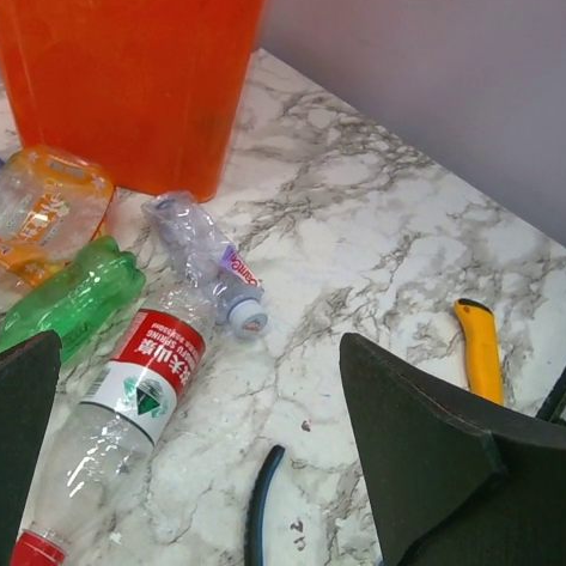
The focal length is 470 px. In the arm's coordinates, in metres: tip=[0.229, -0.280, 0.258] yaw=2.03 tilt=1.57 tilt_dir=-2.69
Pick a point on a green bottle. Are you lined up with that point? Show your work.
Green bottle: at (71, 305)
Where the gripper would land if lowered straight down: (159, 526)
Error right in the image ≈ -0.083 m
Error up in the image ≈ 0.144 m
Image right, in the arm's axes = (cos(yaw), sin(yaw)) = (cos(2.03), sin(2.03)) = (-0.443, 0.896)
Image up, in the arm's axes = (-sin(yaw), cos(yaw)) = (-0.896, -0.443)
Move = error right × image right + error up × image up = -0.083 × (-0.443, 0.896) + 0.144 × (-0.896, -0.443) = (-0.092, -0.138) m
New position = tip + move = (0.229, -0.280) + (-0.092, -0.138) = (0.137, -0.418) m
Distance to move = √((-0.092)² + (-0.138)²) = 0.166 m
Lined up (within 0.02 m)? 0.166 ≥ 0.02, so no
